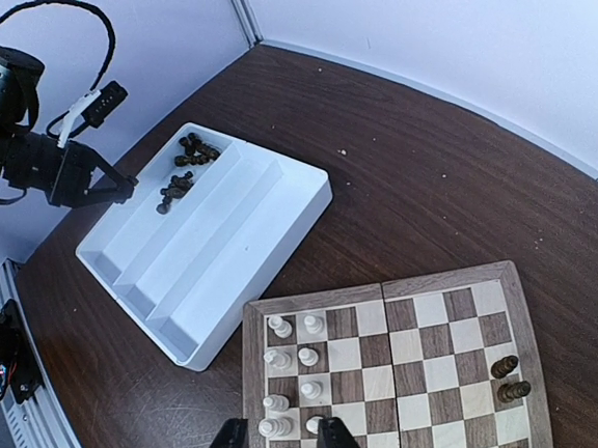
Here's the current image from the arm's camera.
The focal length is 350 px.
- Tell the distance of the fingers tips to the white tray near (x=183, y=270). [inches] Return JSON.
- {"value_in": 14.4}
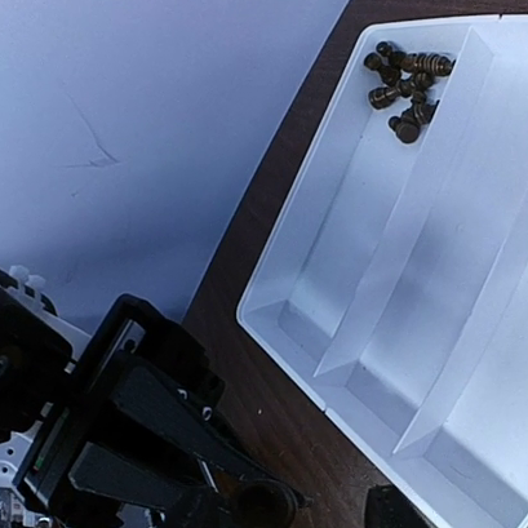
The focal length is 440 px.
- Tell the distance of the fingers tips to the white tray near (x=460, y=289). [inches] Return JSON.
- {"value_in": 7.4}
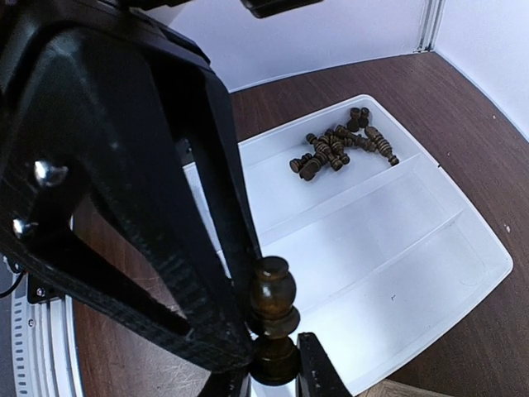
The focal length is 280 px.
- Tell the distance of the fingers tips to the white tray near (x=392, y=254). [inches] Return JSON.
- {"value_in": 8.2}
